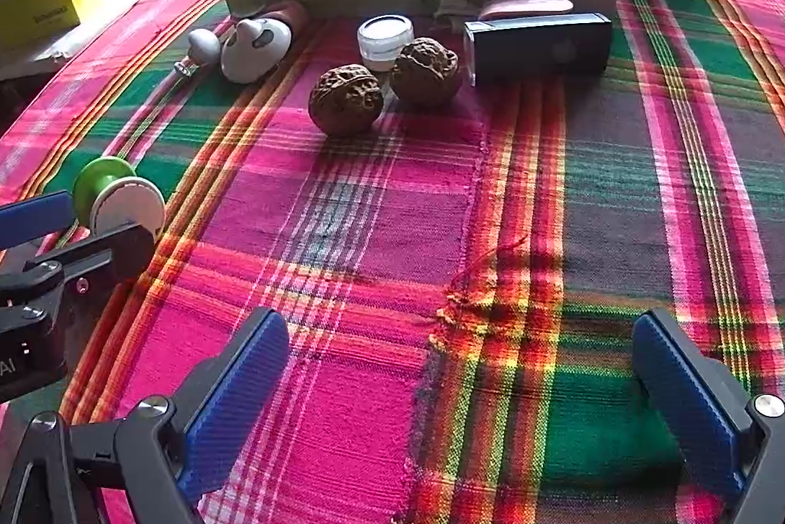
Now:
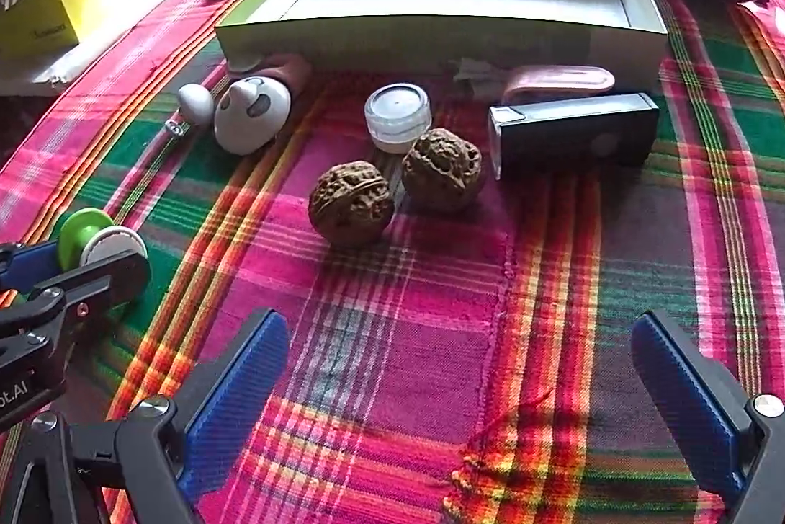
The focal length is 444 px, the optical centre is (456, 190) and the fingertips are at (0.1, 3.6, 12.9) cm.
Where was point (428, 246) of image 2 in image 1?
[413, 133]
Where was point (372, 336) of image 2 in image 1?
[363, 203]
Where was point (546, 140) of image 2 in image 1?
[514, 49]
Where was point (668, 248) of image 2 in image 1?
[627, 134]
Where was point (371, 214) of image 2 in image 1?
[363, 102]
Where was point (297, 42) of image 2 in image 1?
out of view
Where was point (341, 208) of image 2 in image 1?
[338, 97]
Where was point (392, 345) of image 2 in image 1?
[381, 208]
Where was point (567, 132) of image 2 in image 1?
[532, 40]
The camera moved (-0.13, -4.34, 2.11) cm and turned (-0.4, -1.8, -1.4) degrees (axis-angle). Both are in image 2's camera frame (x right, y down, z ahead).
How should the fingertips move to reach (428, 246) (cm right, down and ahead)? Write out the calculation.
Same point in image 1: (413, 133)
Lens distortion: small
Without the rotation = (413, 133) rotated by (0.4, 1.8, 1.4) degrees = (428, 129)
Parallax in y = 129 - 246 = -117 px
Pixels from centre = 129 - 190 = -61 px
Depth = (focal length * move down - pixels from centre * move ahead) / parallax = (444 * (-4.34) - (-61) * 2.11) / (-117) = (-1926.96 - (-128.71)) / (-117) = -1798.25 / (-117) = 15.4 cm
Right of the camera = (x - centre x) * depth / focal length = (428 - 456) * 15.4 / 444 = -1.0 cm
Down from the camera = (y - centre y) * depth / focal length = (246 - 190) * 15.4 / 444 = 1.9 cm
Offset = (right, down, depth) - fingertips = (-1.0, 1.9, 15.4) - (0.1, 3.6, 12.9) = (-1.1, -1.7, 2.5) cm
Would closing now pinch that exact spot? no
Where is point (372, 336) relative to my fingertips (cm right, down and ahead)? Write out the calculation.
Same point in image 1: (363, 203)
Lens distortion: small
Without the rotation = (363, 203) rotated by (0.4, 1.8, 1.4) degrees = (377, 198)
Parallax in y = 198 - 336 = -138 px
Pixels from centre = 198 - 190 = 8 px
Depth = (focal length * move down - pixels from centre * move ahead) / parallax = (444 * (-4.34) - 8 * 2.11) / (-138) = (-1926.96 - 16.88) / (-138) = -1943.84 / (-138) = 14.1 cm
Right of the camera ≈ -2.8 cm
Down from the camera ≈ 4.9 cm
Offset = (right, down, depth) - fingertips = (-2.8, 4.9, 14.1) - (0.1, 3.6, 12.9) = (-2.9, 1.3, 1.2) cm
Would closing now pinch that exact spot? maybe
